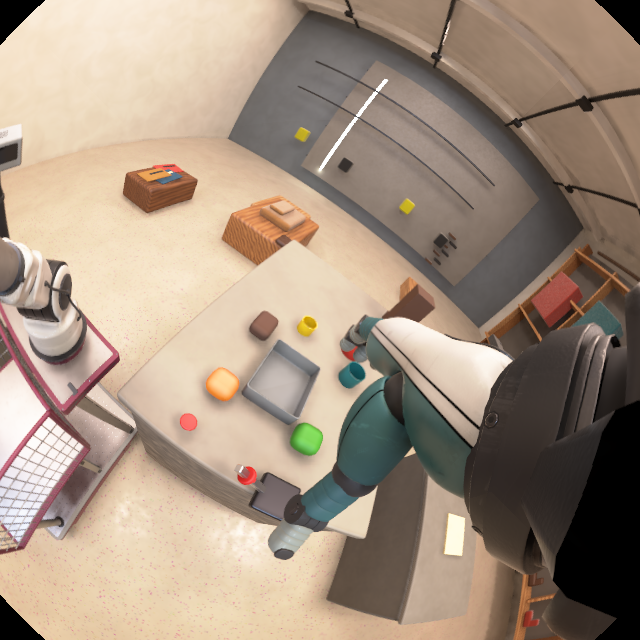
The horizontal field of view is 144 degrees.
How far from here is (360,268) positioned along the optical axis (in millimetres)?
3712

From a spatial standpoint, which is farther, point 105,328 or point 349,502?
point 105,328

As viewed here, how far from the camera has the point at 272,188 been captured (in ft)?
13.134

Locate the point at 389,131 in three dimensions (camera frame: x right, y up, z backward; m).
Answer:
(1.372, 3.720, -3.925)

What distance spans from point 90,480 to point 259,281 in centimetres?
119.4

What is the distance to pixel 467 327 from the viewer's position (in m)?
5.178

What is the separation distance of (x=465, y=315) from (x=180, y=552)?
672.9 cm

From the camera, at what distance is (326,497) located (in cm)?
9.3

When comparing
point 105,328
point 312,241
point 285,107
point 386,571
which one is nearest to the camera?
point 386,571

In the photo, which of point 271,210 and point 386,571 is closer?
point 386,571

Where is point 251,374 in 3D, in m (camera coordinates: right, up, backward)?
(-0.193, -0.154, -0.688)

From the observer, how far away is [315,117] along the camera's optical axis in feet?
13.955

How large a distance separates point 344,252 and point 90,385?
144.82 inches

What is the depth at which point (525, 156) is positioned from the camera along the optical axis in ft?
10.718

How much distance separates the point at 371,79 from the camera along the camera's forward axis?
10.985 feet

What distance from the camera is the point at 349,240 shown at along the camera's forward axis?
423.3 centimetres

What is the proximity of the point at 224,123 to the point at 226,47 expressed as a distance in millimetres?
2040

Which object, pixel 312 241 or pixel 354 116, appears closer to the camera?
pixel 312 241

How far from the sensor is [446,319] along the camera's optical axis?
180.19 inches

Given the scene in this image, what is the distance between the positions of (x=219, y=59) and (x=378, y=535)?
653.7cm

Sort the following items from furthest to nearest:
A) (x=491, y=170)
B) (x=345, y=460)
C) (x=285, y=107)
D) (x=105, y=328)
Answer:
(x=285, y=107)
(x=491, y=170)
(x=105, y=328)
(x=345, y=460)

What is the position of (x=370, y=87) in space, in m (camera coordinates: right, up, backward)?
(0.966, 4.447, -3.350)

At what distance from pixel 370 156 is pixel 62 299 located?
17.732 feet
